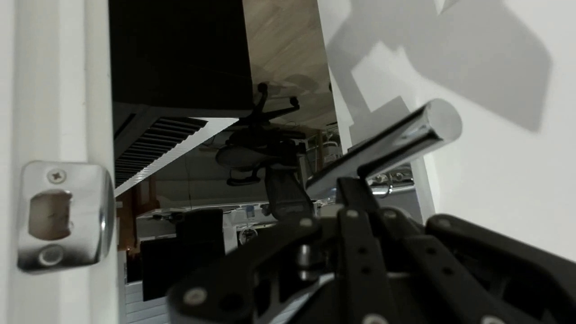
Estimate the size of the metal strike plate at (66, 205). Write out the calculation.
Physical size ≈ 5.8 cm
Edges: (63, 268), (68, 163)
Size in the image = sqrt((68 - 63)^2 + (268 - 163)^2) = 105 px
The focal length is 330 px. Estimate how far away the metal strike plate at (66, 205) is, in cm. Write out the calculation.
Distance = focal length * physical size / size in the image = 330 * 5.8 / 105 = 18.2 cm
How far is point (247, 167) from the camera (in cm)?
337.4
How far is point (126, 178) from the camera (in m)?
1.227
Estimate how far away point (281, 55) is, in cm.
243.4
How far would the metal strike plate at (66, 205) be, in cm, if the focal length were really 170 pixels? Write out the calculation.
Distance = focal length * physical size / size in the image = 170 * 5.8 / 105 = 9.4 cm
